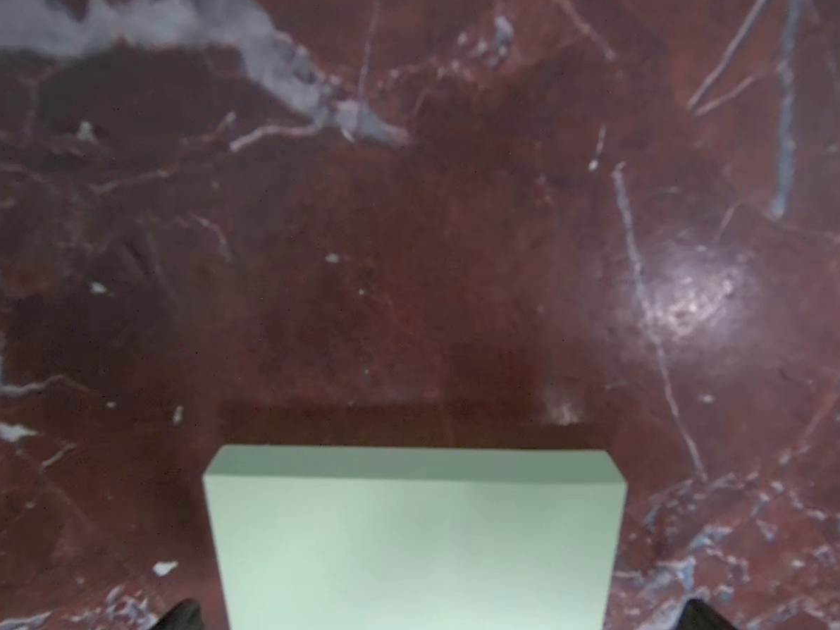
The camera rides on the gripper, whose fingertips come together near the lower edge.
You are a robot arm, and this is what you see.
### Robot: what's my move to the green sticky note in my own frame, on all axes? Use a full sentence.
It needs 4 mm to the left, 9 mm up and 4 mm forward.

